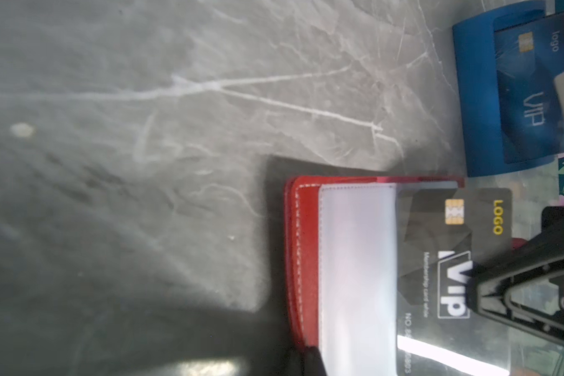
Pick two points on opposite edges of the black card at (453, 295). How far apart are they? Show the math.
Physical size ≈ 8.1 cm
Edges: (453, 373), (454, 189)
Size in pixels = sqrt((454 - 453)^2 + (373 - 189)^2) = 184 px
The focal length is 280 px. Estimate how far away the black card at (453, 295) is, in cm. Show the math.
Depth = focal length * physical size / size in pixels = 280 * 8.1 / 184 = 12.3 cm
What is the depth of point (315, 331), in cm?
9.6
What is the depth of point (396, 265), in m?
0.13
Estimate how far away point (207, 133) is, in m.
0.08
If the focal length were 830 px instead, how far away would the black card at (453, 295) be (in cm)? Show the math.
Depth = focal length * physical size / size in pixels = 830 * 8.1 / 184 = 36.5 cm
